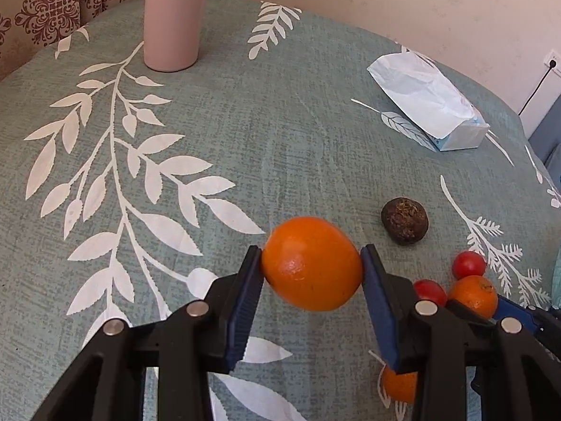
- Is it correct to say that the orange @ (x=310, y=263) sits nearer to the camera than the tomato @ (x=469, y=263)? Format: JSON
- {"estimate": "yes"}
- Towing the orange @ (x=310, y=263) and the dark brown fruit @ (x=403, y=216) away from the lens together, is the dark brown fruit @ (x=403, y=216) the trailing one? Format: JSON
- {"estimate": "no"}
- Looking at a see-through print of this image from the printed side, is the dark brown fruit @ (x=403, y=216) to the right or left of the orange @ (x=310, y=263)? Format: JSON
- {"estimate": "right"}
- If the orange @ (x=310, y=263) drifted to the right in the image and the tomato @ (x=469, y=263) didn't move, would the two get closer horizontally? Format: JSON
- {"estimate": "yes"}
